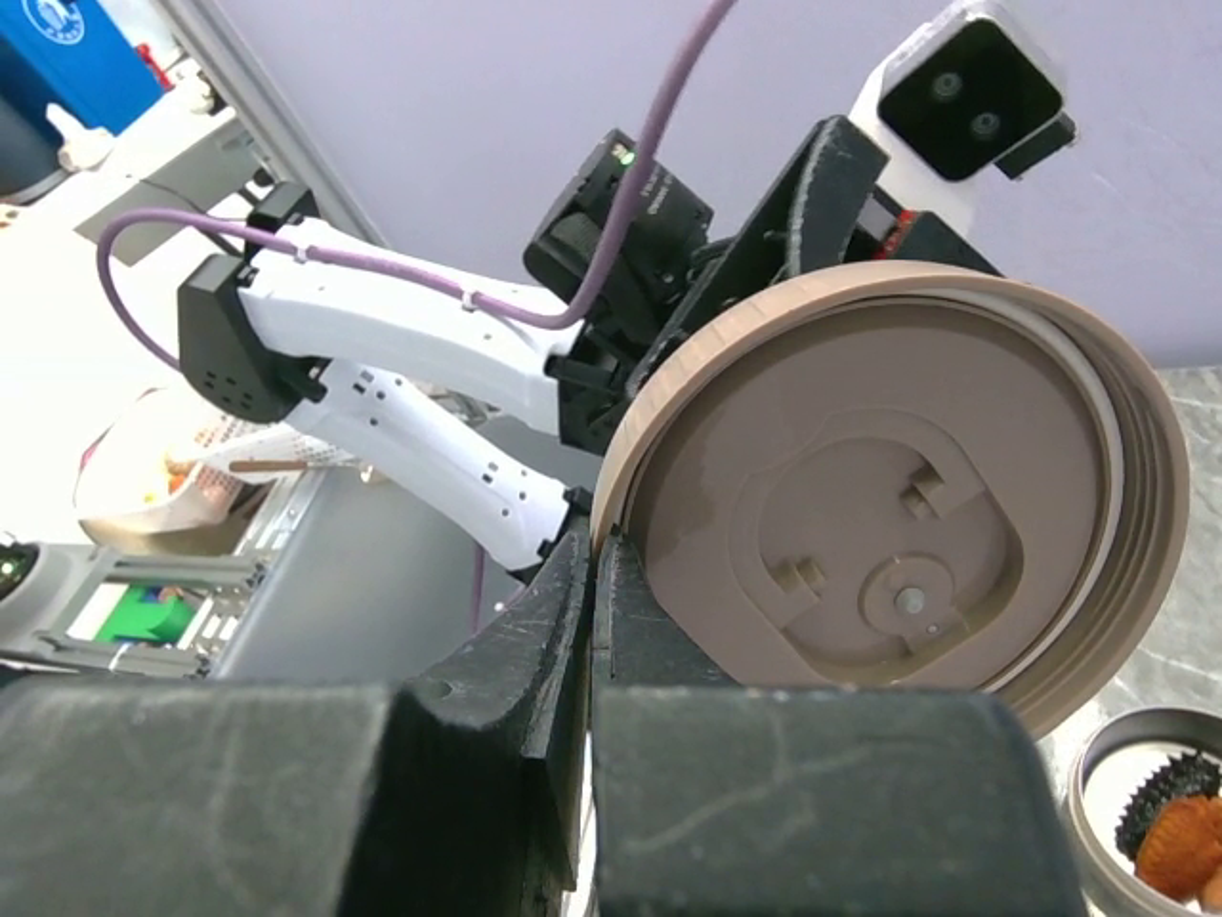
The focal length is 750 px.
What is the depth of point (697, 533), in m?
0.146
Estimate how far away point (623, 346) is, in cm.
33.6
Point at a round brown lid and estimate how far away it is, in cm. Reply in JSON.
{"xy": [905, 476], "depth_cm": 14.7}
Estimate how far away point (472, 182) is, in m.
0.730
